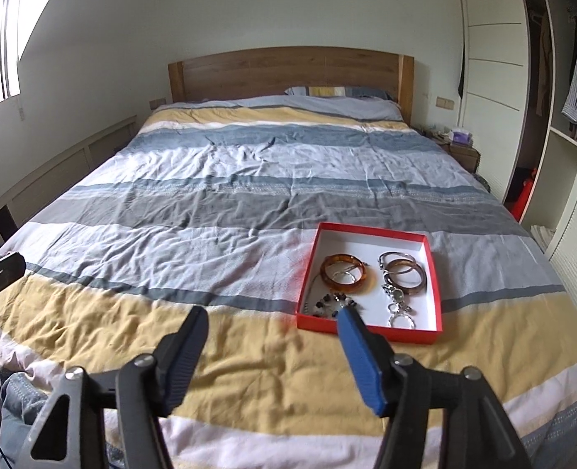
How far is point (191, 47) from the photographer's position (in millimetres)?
1481

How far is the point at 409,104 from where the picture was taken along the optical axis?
1.564m

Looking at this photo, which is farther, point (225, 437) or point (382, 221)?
point (382, 221)

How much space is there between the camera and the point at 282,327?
13.11 inches

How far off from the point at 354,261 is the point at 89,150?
193.8cm

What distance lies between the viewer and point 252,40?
1452mm

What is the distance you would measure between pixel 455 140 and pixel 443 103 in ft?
1.204

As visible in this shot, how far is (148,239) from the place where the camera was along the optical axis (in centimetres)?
48.9

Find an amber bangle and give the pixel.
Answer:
[344,274]

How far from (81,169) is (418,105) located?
256.3 centimetres

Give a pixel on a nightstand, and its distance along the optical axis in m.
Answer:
(459, 150), 1.427 m

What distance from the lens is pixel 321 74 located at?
1.543 m

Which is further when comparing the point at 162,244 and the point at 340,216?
the point at 340,216

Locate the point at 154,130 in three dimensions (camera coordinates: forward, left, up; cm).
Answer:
(127.5, 78.6, 62.8)

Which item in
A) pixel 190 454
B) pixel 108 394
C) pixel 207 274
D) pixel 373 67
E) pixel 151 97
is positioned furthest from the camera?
pixel 151 97

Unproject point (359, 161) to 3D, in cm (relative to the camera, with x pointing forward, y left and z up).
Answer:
(82.5, -24.2, 24.9)

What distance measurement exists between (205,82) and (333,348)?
1.985m

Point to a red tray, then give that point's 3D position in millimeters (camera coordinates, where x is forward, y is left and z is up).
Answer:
(375,245), at (461, -164, -21)

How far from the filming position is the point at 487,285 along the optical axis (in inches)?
14.00

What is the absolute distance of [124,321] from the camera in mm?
321
